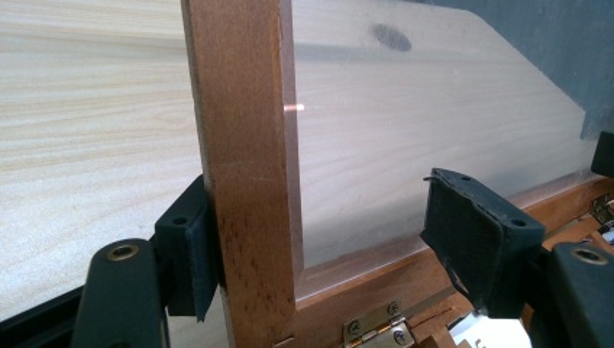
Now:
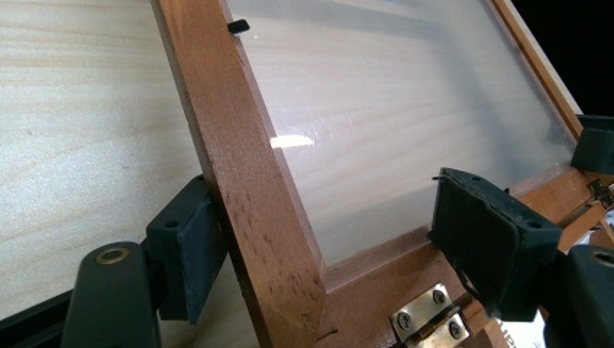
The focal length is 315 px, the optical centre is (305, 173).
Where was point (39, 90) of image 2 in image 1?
[82, 176]
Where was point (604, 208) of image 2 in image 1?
[599, 222]
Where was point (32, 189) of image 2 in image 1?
[74, 248]
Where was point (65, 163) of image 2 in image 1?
[97, 227]
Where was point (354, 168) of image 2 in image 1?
[338, 210]
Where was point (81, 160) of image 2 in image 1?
[109, 224]
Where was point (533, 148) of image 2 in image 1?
[542, 172]
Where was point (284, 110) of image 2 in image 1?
hidden
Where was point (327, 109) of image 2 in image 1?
[312, 162]
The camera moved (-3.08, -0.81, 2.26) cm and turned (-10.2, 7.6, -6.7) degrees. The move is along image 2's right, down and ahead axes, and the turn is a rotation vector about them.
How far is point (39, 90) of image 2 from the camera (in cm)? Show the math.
Same point in image 1: (82, 176)
Lens distortion: small
With the camera's turn undone = (82, 176) rotated by (10.2, -7.6, 6.7) degrees = (11, 84)
Shift in x = 11 - 39 = -28 px
Pixels from centre = 11 - 305 = -294 px
Depth = (focal length · move right - pixels from centre · move ahead) / shift = (315 · (-3.08) - (-294) · 2.26) / (-28) = (-970.2 - (-664.44)) / (-28) = -305.76 / (-28) = 10.9 cm
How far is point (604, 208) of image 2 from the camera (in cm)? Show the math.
Same point in image 1: (599, 222)
Lens distortion: small
With the camera's turn undone = (599, 222) rotated by (10.2, -7.6, 6.7) degrees = (521, 191)
Shift in x = 521 - 604 = -83 px
Pixels from centre = 521 - 305 = 216 px
Depth = (focal length · move right - pixels from centre · move ahead) / shift = (315 · (-3.08) - 216 · 2.26) / (-83) = (-970.2 - 488.16) / (-83) = -1458.36 / (-83) = 17.6 cm
